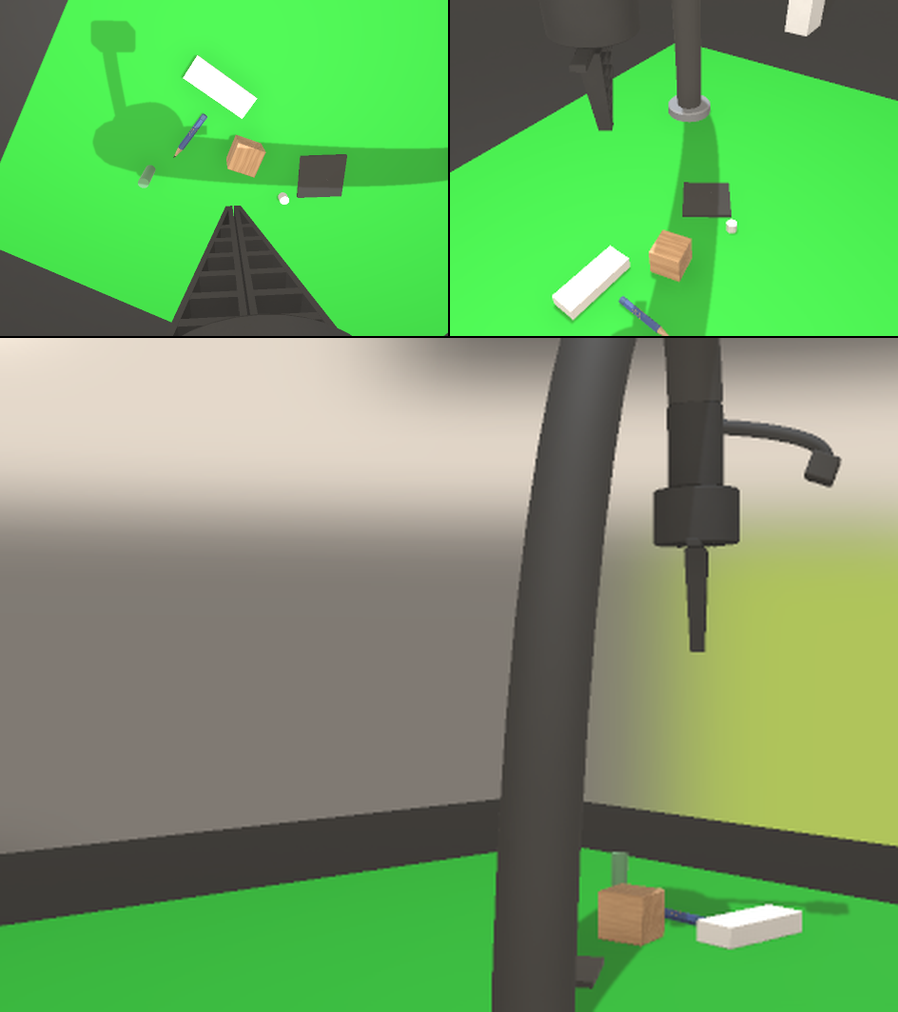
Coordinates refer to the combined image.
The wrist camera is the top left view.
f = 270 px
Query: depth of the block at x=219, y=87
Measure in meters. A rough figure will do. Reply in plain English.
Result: The block at x=219, y=87 sits 0.38 m from the camera.
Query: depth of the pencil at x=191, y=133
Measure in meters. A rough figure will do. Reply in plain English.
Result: The pencil at x=191, y=133 sits 0.42 m from the camera.
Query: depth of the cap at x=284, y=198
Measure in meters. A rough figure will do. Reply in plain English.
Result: The cap at x=284, y=198 sits 0.47 m from the camera.
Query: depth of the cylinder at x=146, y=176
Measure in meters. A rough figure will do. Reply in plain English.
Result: The cylinder at x=146, y=176 sits 0.41 m from the camera.
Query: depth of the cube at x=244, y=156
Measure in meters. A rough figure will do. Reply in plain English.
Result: The cube at x=244, y=156 sits 0.40 m from the camera.
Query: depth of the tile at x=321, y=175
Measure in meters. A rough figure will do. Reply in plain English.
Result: The tile at x=321, y=175 sits 0.46 m from the camera.
